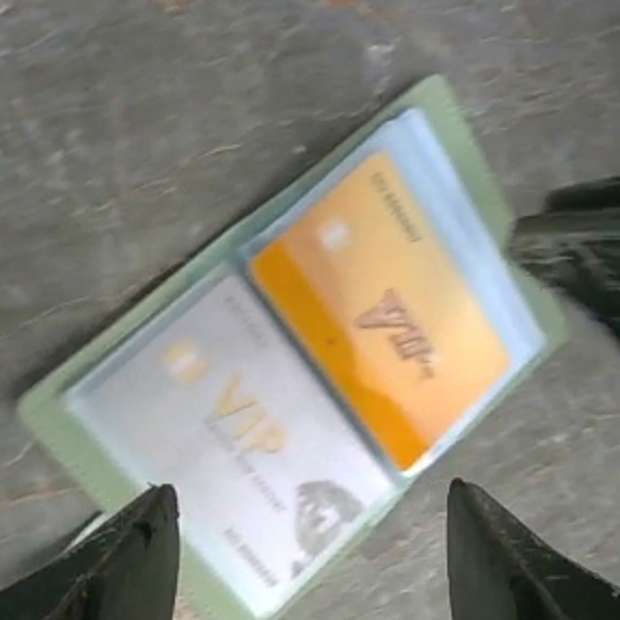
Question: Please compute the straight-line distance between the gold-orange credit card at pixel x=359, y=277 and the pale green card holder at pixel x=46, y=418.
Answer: My estimate is 9.7 centimetres.

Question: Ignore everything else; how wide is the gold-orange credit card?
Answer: About 5.4 centimetres.

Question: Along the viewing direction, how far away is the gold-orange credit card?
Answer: Approximately 25.0 centimetres.

